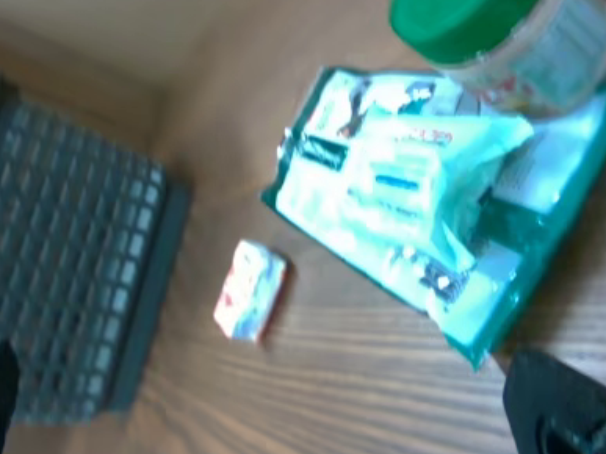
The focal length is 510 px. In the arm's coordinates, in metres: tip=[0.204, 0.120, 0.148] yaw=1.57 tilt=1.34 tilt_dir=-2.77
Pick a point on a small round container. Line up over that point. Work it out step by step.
Small round container: at (501, 16)
Going straight down, the gripper lands: right of the image
Offset right in the image ≈ 0.040 m (as if seen from straight overhead; perspective puts the point's pixel left of the landing spot)
Offset up in the image ≈ 0.134 m
Image right, in the arm's axes = (cos(yaw), sin(yaw)) = (cos(1.57), sin(1.57)) = (0.001, 1.000)
Image up, in the arm's axes = (-sin(yaw), cos(yaw)) = (-1.000, 0.001)
Move = offset right · image right + offset up · image up = 0.040 · (0.001, 1.000) + 0.134 · (-1.000, 0.001) = (-0.134, 0.040) m
Target = tip + move = (0.204, 0.120) + (-0.134, 0.040) = (0.070, 0.160) m
Distance to move = √((-0.134)² + 0.040²) = 0.140 m
Already lined up (within 0.02 m)? 0.140 ≥ 0.02, so no
